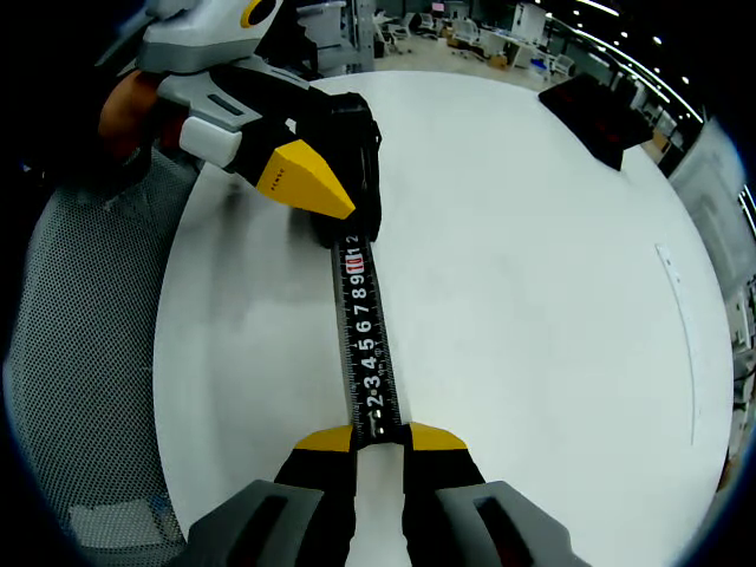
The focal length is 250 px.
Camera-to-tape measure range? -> 11.9 cm
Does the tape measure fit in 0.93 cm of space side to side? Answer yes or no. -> no
